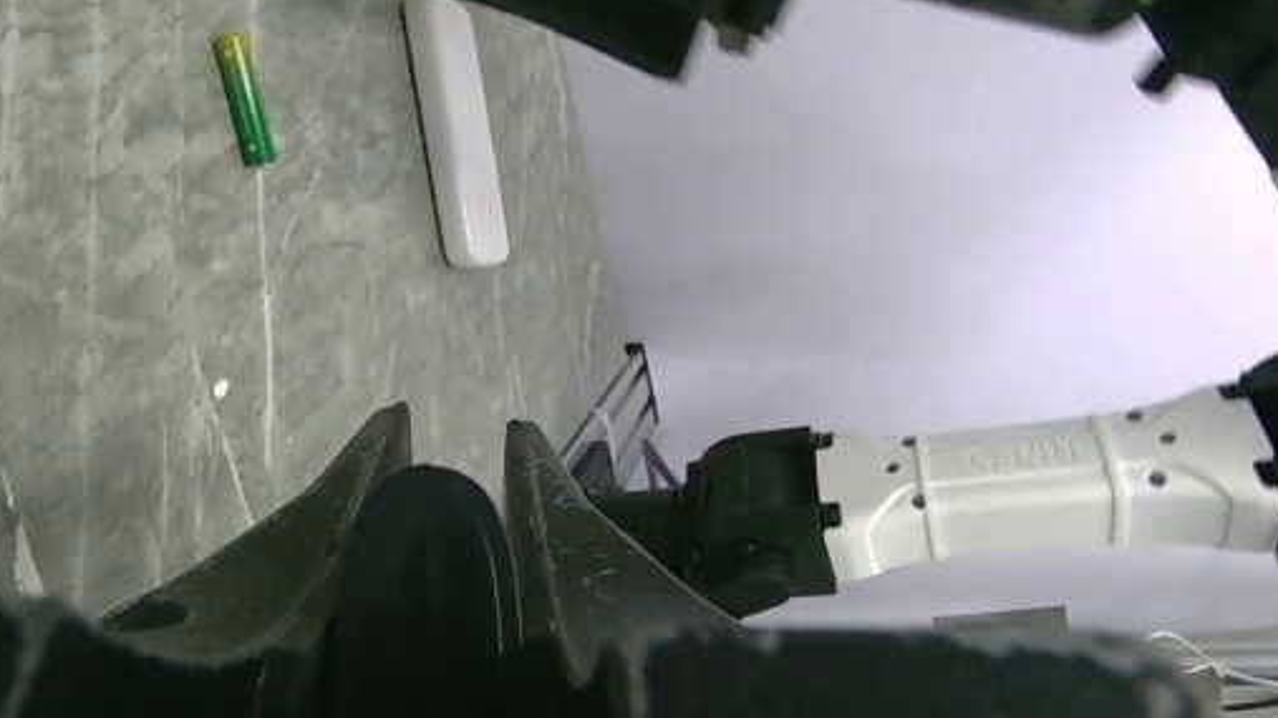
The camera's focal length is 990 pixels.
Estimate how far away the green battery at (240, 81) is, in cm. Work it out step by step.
Real size ≈ 4.3 cm
Endpoints: (229, 35), (261, 164)
Size in pixels = √((261 − 229)² + (164 − 35)²) = 133 px
Depth = focal length × real size / size in pixels = 990 × 4.3 / 133 = 32.0 cm
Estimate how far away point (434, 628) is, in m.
0.073
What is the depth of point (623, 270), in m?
0.821
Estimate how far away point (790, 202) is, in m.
0.766
